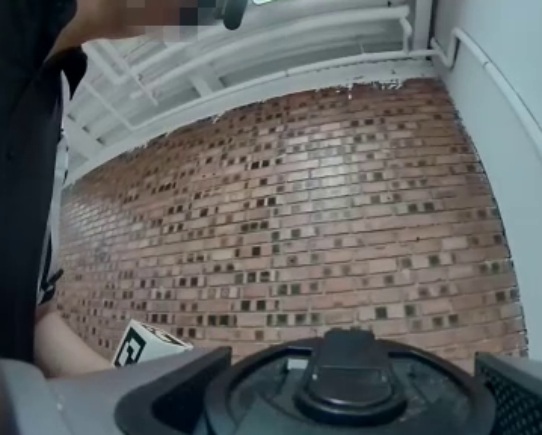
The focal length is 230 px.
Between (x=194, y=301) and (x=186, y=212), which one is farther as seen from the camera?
(x=186, y=212)

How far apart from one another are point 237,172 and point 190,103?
80.3 cm

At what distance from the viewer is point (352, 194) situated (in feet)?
3.14

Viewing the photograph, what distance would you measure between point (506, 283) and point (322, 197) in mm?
860

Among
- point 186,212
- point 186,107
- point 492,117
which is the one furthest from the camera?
point 186,107

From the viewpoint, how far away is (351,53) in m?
1.49

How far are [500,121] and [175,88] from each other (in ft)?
7.74

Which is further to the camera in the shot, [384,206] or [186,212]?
[186,212]

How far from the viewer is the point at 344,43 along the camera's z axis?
4.695 ft

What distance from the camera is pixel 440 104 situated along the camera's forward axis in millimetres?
974

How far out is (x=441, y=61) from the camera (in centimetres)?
98.9

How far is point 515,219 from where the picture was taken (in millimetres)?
525

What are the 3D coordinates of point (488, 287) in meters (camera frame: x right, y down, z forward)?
(0.774, 0.251, 0.556)

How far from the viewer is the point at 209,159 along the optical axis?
57.45 inches

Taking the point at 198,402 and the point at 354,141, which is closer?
the point at 198,402

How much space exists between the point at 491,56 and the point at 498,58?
0.199 feet

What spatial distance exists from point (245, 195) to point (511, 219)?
120.8 cm

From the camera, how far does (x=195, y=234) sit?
48.83 inches

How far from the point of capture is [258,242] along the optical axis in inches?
41.43

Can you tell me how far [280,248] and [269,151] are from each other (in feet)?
1.85

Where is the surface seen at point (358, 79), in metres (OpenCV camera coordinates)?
(0.493, -0.900, 1.290)

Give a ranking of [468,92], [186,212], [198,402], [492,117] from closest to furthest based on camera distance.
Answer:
1. [198,402]
2. [492,117]
3. [468,92]
4. [186,212]

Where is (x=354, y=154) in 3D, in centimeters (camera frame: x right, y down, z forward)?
(38.3, -31.1, 104.3)
